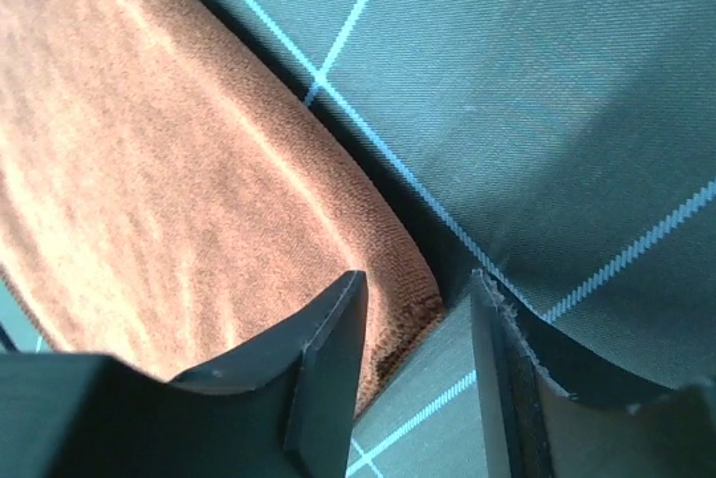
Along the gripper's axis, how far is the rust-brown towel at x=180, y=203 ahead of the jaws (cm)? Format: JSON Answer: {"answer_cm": 6.5}
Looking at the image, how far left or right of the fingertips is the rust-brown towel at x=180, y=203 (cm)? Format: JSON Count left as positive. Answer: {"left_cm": 10.2}
